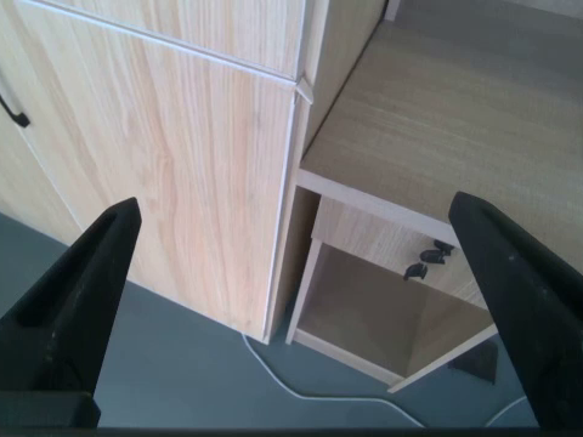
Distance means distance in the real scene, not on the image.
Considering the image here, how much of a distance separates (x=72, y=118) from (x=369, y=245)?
397 mm

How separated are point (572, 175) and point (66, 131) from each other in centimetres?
60.4

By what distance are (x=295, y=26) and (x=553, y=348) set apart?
251 mm

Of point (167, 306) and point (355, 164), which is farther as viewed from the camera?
point (167, 306)

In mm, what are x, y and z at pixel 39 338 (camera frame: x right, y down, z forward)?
(-48, 23, 72)

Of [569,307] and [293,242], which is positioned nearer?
[569,307]

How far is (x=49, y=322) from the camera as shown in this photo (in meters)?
0.079

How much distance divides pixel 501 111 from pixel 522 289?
453 mm

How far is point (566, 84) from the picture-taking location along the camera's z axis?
1.725 ft

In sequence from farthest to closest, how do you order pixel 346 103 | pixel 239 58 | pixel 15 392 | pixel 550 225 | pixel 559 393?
pixel 346 103 → pixel 550 225 → pixel 239 58 → pixel 559 393 → pixel 15 392

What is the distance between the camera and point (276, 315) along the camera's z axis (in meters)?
0.769

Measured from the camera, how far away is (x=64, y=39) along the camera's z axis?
0.377m

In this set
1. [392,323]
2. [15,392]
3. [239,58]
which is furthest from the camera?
[392,323]

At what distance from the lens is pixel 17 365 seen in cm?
6.6

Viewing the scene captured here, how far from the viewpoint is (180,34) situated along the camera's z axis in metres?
0.315

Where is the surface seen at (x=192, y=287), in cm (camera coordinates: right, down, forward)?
(-19.8, 13.8, 79.1)

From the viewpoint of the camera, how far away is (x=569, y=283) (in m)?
0.092

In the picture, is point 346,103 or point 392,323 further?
point 392,323

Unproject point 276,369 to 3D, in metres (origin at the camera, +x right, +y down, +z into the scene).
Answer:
(-0.035, 0.344, 0.909)

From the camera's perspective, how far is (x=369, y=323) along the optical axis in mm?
878

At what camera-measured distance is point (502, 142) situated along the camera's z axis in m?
0.454

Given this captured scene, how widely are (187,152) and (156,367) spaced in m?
0.646

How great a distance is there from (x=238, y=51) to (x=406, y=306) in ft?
2.452
